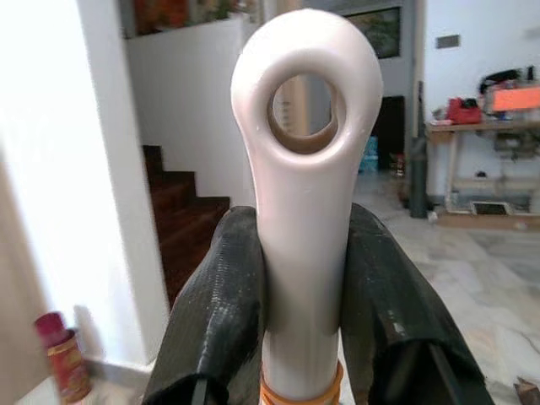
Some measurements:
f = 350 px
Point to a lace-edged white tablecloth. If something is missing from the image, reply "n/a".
n/a
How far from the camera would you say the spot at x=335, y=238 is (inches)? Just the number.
2.8
